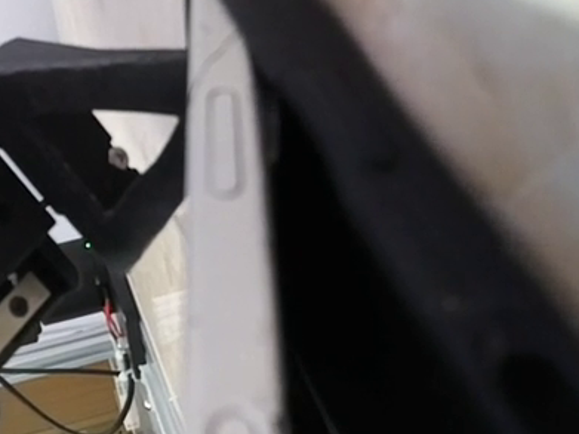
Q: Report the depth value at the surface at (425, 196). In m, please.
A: Approximately 0.073 metres.
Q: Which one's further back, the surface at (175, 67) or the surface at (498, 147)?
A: The surface at (175, 67).
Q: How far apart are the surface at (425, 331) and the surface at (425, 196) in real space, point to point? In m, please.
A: Approximately 0.014 metres.
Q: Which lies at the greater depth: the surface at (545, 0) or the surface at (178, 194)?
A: The surface at (178, 194).
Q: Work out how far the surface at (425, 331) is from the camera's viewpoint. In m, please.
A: Approximately 0.066 metres.
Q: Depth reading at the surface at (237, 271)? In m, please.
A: Approximately 0.064 metres.
